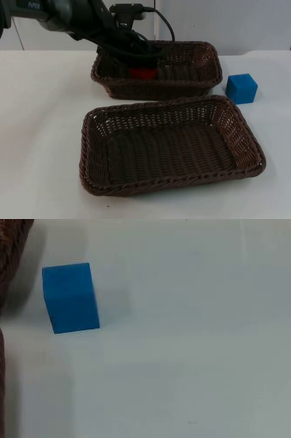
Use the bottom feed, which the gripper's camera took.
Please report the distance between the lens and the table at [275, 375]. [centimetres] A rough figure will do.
52 centimetres
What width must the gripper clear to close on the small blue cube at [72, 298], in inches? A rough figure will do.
2 inches
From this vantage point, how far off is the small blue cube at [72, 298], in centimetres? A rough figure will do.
53 centimetres
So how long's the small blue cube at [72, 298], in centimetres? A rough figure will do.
7 centimetres
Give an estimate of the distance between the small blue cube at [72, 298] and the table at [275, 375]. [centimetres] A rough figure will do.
22 centimetres
